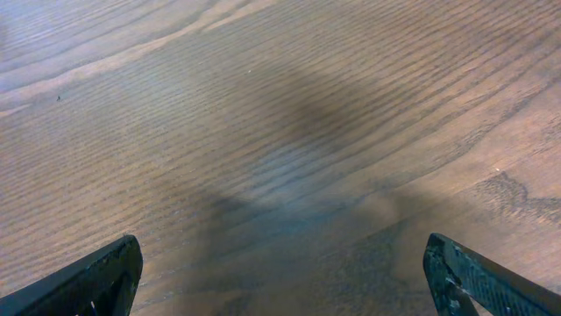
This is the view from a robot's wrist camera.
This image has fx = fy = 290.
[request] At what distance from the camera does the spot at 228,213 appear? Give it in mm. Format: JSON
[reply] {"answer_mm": 147}
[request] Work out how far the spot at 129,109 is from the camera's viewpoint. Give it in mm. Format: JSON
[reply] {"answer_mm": 191}
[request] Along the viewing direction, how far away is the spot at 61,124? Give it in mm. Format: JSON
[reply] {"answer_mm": 195}
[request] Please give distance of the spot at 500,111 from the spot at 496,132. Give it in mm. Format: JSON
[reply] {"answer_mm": 13}
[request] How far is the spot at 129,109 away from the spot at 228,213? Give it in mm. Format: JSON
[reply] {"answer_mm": 106}
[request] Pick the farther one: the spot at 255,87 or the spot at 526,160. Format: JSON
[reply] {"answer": "spot at 255,87"}
